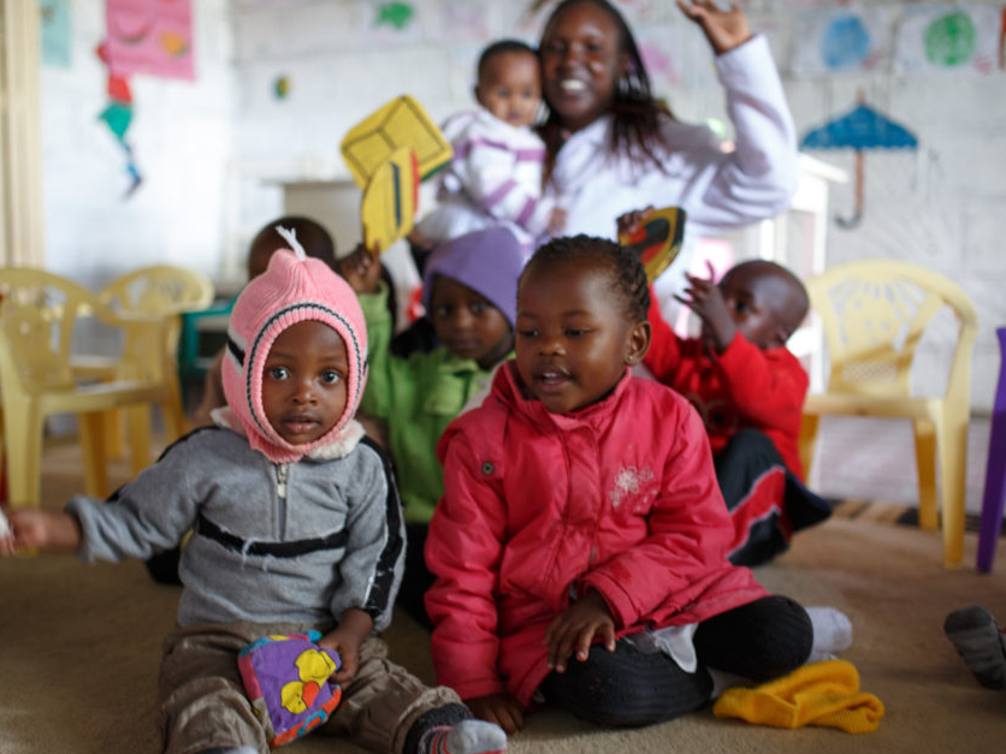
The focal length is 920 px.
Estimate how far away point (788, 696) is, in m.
1.284
